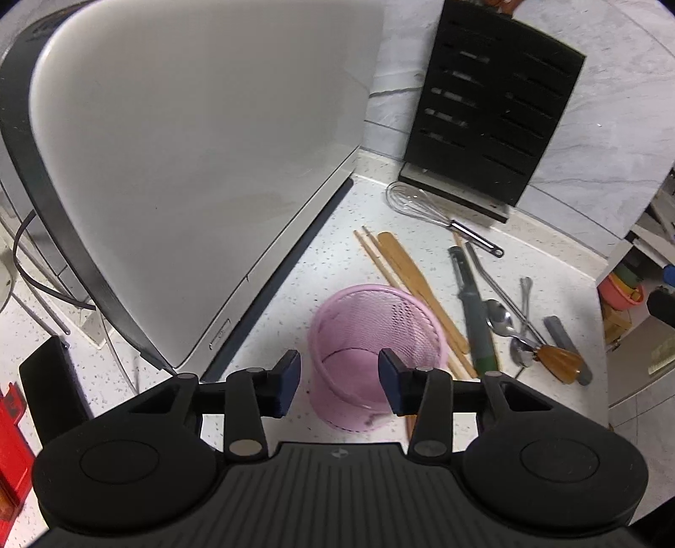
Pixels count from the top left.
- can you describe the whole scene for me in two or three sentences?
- a black gripper is reaching over a speckled white counter, with a pink mesh cup between its fingers. a big white appliance stands on the left, and a whisk, spoons and some wooden utensils are scattered on the right. behind them a black slotted block leans near a marble-look wall.
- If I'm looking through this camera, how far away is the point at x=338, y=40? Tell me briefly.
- Estimated at 208 mm.
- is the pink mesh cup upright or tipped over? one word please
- upright
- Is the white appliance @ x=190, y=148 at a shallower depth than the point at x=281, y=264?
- yes
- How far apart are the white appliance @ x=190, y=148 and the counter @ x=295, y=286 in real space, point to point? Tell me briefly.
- ~215 mm
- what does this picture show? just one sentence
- it shows a robot gripper above a kitchen counter with a pink mesh cup, loose utensils and a large white appliance.
